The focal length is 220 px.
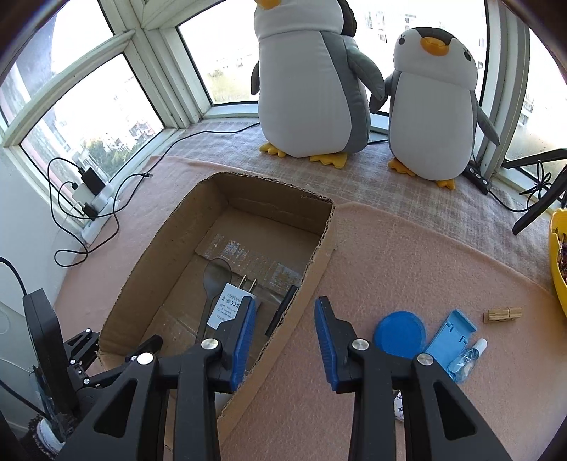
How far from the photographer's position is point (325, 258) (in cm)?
19.6

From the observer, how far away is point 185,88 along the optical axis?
0.432 metres

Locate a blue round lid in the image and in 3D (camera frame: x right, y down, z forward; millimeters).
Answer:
[401, 333], at (101, 76, 159)

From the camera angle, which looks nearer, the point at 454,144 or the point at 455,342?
the point at 455,342

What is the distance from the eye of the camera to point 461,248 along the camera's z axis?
190 millimetres

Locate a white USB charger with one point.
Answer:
[230, 309]

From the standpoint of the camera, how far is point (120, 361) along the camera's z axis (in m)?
0.176

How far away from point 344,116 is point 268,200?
0.152 m

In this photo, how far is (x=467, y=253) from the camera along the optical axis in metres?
0.185

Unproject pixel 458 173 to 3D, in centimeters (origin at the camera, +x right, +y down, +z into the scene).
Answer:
(23.3, -9.8, 21.3)

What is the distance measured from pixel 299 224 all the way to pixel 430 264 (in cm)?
15.2

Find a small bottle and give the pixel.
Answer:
(467, 358)

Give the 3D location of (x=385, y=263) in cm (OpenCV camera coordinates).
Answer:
(10.4, 1.8, 20.9)

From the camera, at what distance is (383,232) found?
22.7 cm

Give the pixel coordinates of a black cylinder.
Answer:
[280,311]

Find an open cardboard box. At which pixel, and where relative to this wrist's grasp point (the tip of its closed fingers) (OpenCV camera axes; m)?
(152, 256), offset (-0.149, -0.025, 0.086)

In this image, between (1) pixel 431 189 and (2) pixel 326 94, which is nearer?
(2) pixel 326 94

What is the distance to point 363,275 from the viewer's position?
20.8 cm

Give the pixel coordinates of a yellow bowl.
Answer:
[557, 268]

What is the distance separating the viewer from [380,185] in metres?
0.263

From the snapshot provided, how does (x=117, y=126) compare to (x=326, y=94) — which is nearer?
(x=326, y=94)

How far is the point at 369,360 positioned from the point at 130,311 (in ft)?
0.817

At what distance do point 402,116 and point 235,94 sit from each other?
0.438 m
